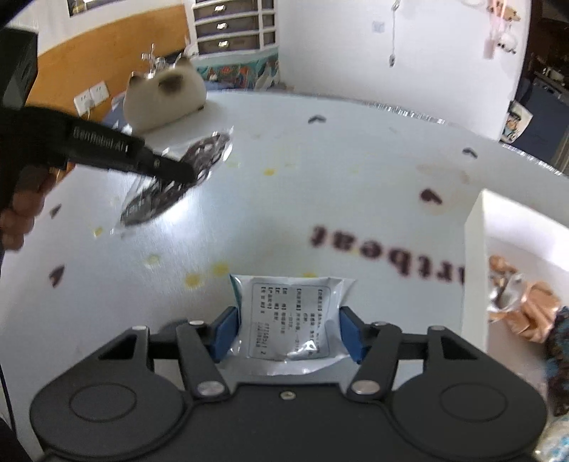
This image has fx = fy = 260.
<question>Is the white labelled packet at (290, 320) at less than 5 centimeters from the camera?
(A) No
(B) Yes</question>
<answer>A</answer>
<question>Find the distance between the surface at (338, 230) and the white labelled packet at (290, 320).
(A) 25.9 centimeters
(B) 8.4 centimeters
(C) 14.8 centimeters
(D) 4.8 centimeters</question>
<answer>C</answer>
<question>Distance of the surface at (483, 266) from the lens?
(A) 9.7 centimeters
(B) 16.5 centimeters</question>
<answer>B</answer>
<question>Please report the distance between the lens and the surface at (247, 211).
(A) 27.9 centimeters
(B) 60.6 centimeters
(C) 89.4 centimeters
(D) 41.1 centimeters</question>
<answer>A</answer>
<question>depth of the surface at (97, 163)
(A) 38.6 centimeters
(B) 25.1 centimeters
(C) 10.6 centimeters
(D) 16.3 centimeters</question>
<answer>C</answer>
